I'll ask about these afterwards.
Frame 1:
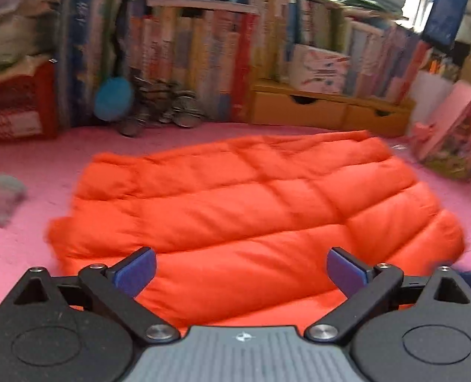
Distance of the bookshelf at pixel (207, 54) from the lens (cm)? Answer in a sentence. I'd estimate 47.1 cm.
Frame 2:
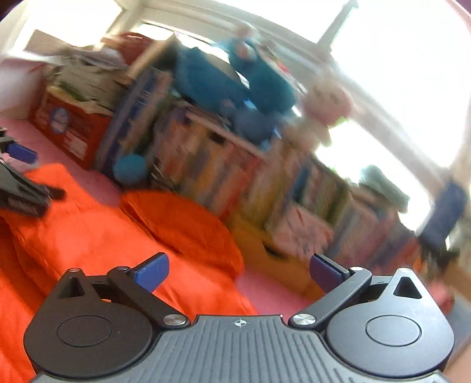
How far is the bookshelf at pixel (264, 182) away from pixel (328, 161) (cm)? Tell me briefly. approx 17.1 cm
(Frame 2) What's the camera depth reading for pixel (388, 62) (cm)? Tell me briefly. Roughly 48.8 cm.
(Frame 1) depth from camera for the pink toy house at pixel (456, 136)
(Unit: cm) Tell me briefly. Roughly 49.2 cm from the viewpoint.
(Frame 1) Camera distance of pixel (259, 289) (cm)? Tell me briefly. Maybe 18.0 cm.
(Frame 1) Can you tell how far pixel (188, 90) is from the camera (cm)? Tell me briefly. Approximately 49.5 cm.
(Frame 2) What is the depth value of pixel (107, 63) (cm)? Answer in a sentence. It's 36.4 cm away.
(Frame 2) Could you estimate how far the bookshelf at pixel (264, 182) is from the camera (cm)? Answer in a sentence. I'd estimate 52.0 cm.
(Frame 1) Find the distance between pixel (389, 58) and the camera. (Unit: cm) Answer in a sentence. Pixel (389, 58) sits about 57.8 cm away.
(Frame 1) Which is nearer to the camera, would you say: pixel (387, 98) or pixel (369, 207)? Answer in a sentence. It's pixel (369, 207).
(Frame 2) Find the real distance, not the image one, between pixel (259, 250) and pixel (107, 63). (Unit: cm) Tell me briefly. Approximately 56.4 cm.
